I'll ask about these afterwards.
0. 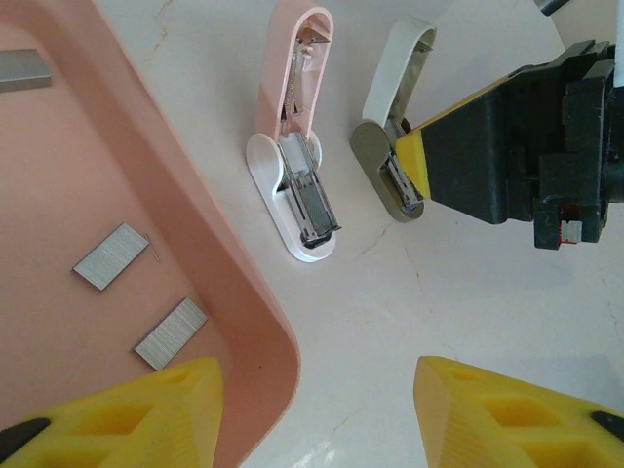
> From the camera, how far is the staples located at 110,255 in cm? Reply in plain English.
Its depth is about 13.9 cm.
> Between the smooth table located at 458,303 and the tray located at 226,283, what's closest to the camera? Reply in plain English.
Going with the tray.
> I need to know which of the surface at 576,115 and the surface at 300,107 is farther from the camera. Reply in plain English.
My answer is the surface at 300,107.
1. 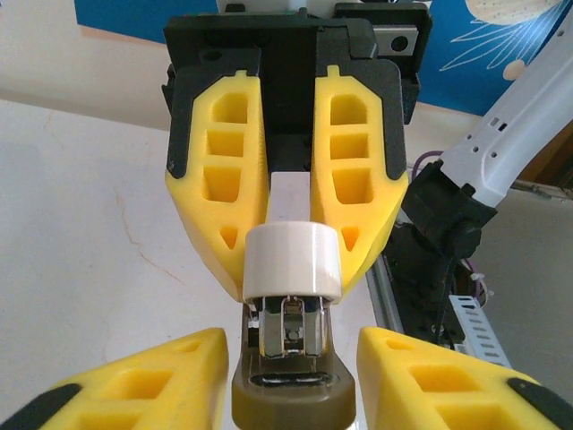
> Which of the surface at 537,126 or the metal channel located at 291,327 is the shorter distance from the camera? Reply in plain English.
The metal channel located at 291,327 is closest.
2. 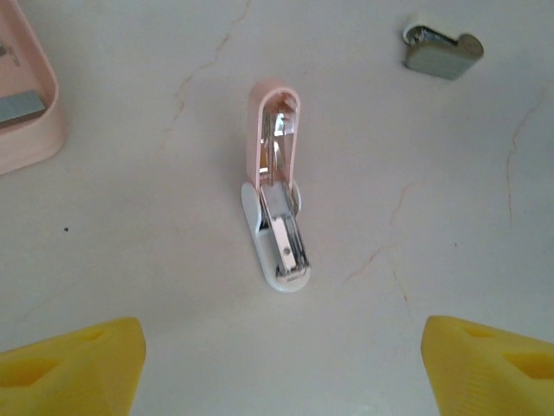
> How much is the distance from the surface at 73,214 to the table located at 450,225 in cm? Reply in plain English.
About 24.7 cm, straight-line.
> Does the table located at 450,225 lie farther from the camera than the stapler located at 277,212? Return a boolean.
True
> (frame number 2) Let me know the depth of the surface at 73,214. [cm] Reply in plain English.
Looks like 17.4 cm.
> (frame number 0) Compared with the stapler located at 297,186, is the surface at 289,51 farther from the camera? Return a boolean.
False
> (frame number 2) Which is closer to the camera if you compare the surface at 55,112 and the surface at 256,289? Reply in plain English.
Pretty sure it's the surface at 55,112.
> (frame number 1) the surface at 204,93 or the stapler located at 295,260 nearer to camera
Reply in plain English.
Pretty sure it's the stapler located at 295,260.
